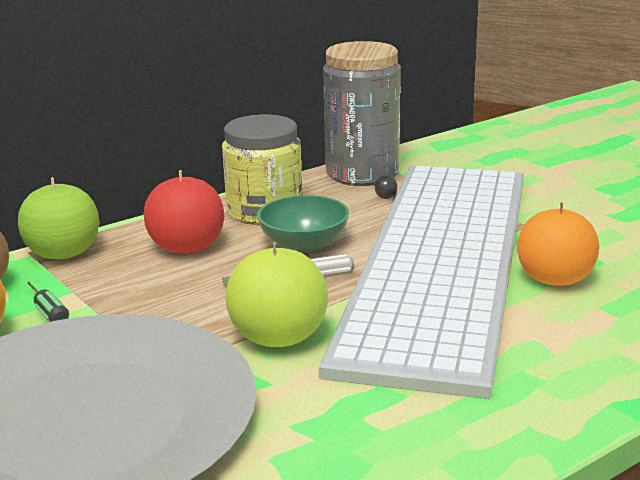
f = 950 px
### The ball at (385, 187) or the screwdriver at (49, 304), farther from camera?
ball

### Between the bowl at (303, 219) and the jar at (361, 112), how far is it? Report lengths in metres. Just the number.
0.149

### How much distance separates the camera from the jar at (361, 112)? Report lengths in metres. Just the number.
1.033

